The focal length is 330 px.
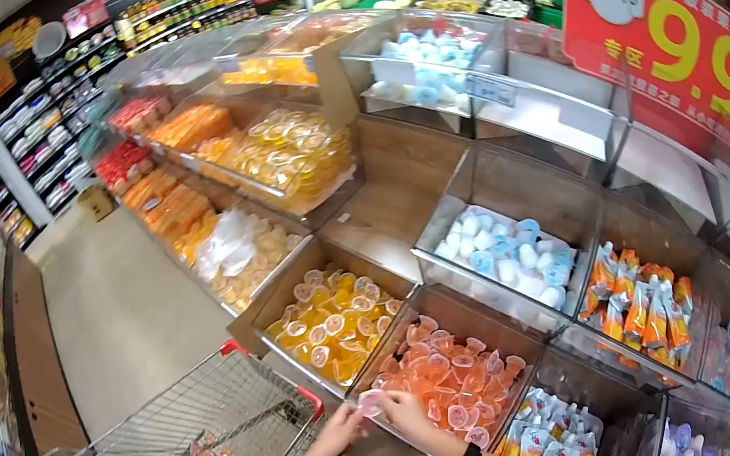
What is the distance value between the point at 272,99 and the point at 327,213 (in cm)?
44.3

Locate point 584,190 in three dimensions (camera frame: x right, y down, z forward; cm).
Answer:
(50.7, -9.2, 62.4)

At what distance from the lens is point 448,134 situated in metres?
0.685

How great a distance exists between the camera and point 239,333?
727 mm

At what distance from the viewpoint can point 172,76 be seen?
1.337 metres

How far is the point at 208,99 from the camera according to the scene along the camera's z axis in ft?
3.760

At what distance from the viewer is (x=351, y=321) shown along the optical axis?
742 mm

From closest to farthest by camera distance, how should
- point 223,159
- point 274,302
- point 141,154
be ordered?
point 274,302 < point 223,159 < point 141,154

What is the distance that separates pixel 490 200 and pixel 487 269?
0.816 feet

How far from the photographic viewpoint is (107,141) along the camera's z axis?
1995mm

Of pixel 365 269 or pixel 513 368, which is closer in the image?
pixel 513 368

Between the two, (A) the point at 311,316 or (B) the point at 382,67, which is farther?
(A) the point at 311,316

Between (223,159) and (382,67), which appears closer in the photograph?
(382,67)

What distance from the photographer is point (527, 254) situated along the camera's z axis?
2.038 feet

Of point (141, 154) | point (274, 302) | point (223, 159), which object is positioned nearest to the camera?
point (274, 302)

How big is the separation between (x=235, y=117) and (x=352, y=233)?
725 mm

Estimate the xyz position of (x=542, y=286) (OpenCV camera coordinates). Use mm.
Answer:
(368, 114, 594)

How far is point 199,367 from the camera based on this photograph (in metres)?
0.765

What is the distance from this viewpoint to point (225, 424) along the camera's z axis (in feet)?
2.816

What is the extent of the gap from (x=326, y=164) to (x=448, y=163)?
1.018 ft

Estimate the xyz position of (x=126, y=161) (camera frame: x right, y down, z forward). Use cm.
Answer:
(-132.0, -39.8, 143.6)

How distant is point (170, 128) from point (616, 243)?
148.7 centimetres

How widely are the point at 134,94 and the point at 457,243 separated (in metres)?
2.206
